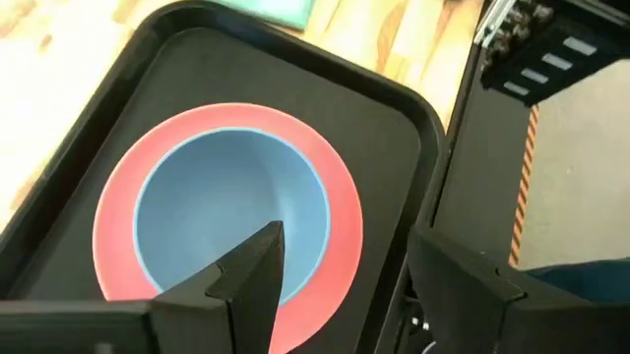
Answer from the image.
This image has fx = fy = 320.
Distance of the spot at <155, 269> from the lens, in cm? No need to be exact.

Somewhere near 27 cm.

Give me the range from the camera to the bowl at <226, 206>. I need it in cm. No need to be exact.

Depth: 30 cm.

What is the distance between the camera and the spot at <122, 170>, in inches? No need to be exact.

12 in, roughly.

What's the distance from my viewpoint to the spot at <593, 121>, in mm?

Depth: 1187 mm.

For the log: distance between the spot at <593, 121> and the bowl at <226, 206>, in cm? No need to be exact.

The distance is about 145 cm.

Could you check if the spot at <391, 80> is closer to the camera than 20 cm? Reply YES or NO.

NO

